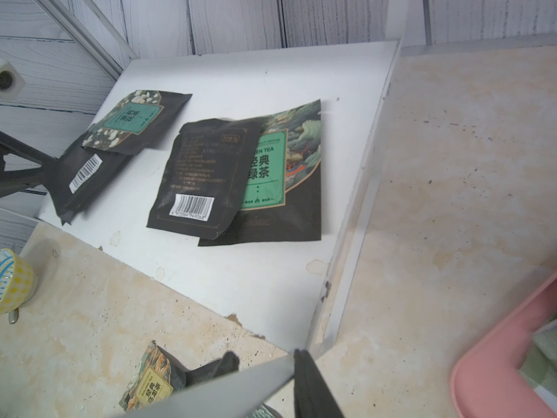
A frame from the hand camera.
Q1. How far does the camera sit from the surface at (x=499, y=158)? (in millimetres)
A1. 272 mm.

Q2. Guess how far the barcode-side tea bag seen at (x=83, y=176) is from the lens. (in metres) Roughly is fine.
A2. 0.20 m.

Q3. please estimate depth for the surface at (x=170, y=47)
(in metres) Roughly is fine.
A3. 0.52 m.

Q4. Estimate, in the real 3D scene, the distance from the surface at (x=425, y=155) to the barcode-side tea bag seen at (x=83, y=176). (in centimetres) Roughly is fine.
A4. 37 cm.

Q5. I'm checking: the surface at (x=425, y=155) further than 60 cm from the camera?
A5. No.

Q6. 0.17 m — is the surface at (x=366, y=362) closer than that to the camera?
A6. No.

